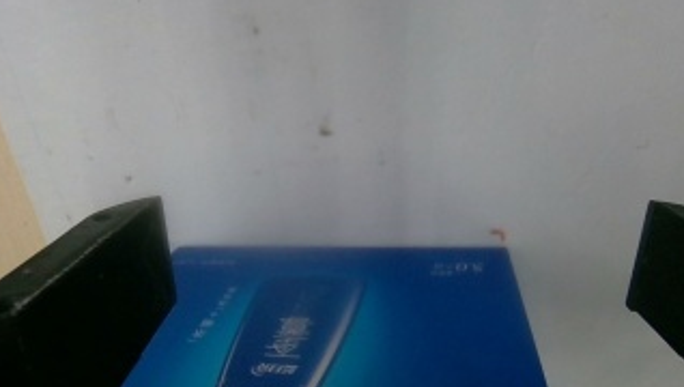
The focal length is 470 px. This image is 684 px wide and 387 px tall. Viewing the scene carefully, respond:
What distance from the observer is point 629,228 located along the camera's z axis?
0.30m

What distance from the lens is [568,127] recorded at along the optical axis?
0.28 metres

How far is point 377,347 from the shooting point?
0.23 m

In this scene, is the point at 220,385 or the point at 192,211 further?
the point at 192,211

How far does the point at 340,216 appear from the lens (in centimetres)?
33.0

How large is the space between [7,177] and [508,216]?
15.06 inches

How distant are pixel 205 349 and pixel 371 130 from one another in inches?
6.43

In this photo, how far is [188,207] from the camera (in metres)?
0.35

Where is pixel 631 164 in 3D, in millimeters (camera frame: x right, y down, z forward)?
(179, -18, 283)

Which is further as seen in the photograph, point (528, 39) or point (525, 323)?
point (528, 39)

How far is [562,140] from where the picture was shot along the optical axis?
0.28 meters

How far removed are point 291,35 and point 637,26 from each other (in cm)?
19.9

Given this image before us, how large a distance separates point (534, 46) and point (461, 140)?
0.07m

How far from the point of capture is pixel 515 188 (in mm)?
301

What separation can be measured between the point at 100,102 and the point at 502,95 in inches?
10.68

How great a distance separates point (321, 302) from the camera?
0.897 ft

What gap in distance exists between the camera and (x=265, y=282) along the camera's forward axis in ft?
0.99

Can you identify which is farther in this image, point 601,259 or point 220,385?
point 601,259

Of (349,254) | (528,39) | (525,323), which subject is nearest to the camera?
(525,323)

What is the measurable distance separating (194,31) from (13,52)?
137 millimetres

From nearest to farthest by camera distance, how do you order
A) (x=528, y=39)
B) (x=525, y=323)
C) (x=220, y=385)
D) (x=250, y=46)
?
(x=220, y=385), (x=525, y=323), (x=528, y=39), (x=250, y=46)

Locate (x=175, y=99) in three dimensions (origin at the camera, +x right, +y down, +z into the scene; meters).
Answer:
(-0.113, -0.063, 0.320)

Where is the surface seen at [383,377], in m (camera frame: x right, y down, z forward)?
(0.019, 0.084, 0.211)
